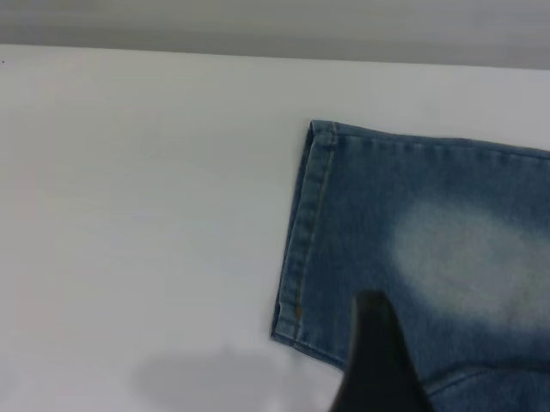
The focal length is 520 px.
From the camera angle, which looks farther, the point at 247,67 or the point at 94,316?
the point at 247,67

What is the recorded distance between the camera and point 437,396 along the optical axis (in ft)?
1.242

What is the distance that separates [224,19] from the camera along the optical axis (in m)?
0.503

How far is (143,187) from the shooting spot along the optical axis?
1.404ft

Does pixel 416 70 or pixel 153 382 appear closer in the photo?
pixel 153 382

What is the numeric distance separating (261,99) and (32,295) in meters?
0.244

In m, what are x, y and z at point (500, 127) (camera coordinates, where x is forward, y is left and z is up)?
(0.482, -0.199, 0.077)

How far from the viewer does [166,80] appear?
0.467 m

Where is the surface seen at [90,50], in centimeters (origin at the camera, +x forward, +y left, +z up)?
(47.1, 16.8, 14.4)

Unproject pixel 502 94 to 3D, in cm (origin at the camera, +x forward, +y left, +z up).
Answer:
(49.5, -20.6, 11.0)

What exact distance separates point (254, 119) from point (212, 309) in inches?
6.69

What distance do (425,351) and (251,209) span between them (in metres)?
0.173

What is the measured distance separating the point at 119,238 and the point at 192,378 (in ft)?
0.397

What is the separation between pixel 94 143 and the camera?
438mm

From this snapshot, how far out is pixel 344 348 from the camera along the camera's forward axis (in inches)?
15.38

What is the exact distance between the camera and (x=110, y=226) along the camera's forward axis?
0.414m

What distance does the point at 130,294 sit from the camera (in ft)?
1.297

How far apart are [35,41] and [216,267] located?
29.2 cm

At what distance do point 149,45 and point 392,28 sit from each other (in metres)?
0.237

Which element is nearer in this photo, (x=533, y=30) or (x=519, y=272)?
(x=519, y=272)

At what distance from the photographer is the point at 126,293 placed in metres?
0.396
